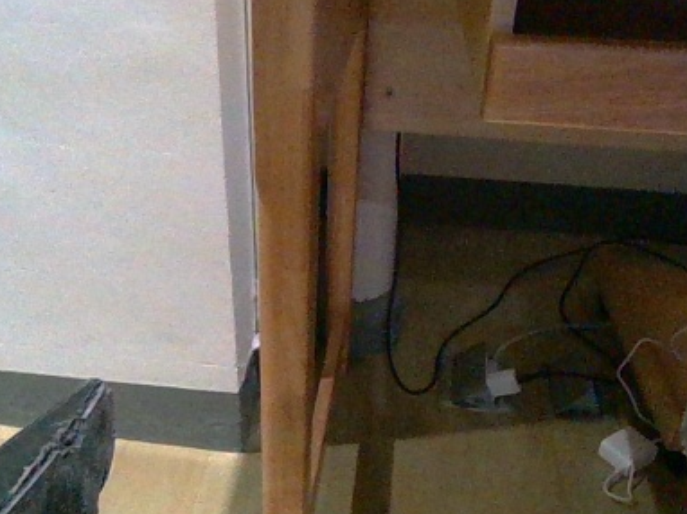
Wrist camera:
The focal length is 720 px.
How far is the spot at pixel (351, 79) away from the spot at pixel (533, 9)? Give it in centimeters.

Around 44.3 cm

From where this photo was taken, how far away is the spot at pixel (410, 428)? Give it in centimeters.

Around 104.4 cm

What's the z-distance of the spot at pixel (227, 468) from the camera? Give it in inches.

Around 38.1 in

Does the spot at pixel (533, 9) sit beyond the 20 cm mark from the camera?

Yes

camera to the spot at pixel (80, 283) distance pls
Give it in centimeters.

Around 88.3 cm

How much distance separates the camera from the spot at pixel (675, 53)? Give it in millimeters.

Around 370 mm

